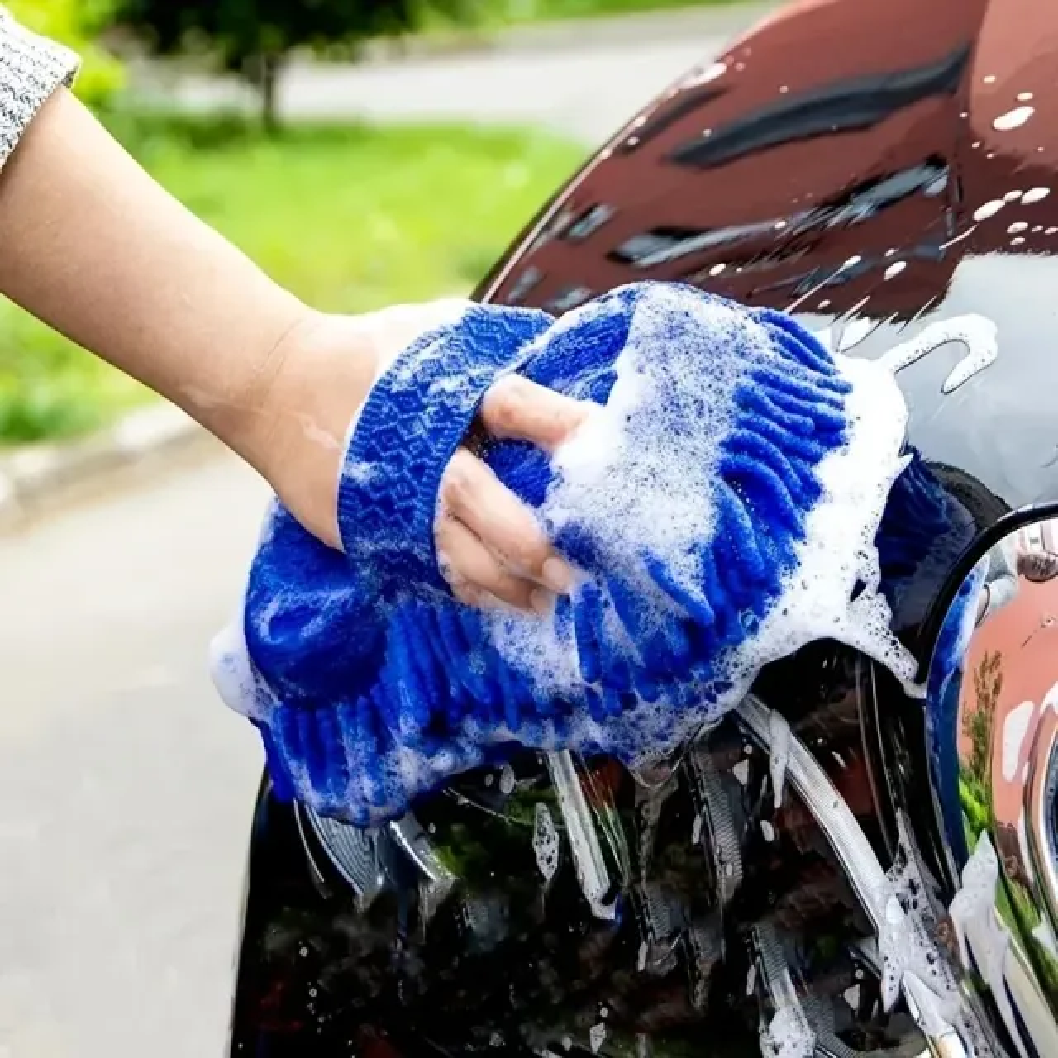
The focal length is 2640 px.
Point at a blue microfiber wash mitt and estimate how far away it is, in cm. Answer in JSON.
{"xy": [625, 501], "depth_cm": 75.2}
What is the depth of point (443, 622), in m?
0.80
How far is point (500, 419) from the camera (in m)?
0.78
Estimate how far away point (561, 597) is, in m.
0.77
